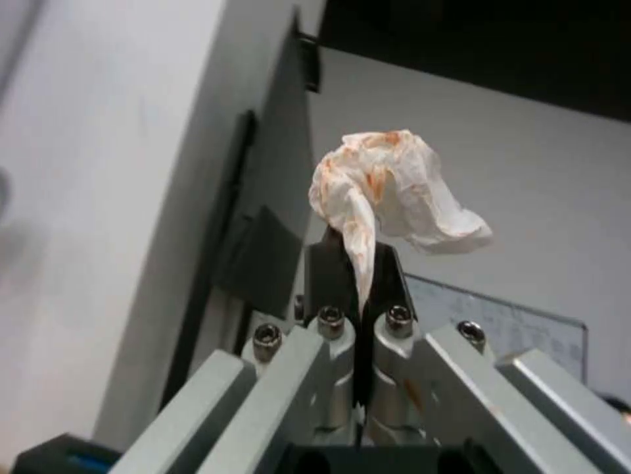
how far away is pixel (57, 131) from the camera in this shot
approx. 84.9 cm
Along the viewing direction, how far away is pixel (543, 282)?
approx. 240.0 cm
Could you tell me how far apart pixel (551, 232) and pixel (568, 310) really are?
approx. 45.2 cm
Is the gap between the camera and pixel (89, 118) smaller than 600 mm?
no
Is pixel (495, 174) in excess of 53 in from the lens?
yes
